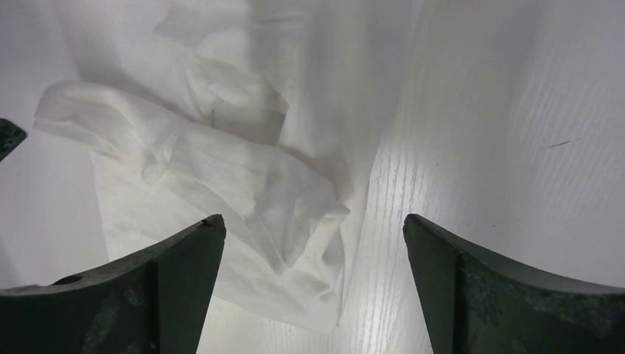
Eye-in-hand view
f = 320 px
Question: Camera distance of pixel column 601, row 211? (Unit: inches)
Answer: About 7.1in

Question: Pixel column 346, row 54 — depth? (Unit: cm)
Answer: About 18.4cm

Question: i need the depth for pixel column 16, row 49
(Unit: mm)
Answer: About 252mm

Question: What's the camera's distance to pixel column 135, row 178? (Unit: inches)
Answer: About 10.6in

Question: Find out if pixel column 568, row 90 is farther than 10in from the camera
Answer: Nope

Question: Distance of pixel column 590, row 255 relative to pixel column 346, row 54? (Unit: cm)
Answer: About 19.1cm

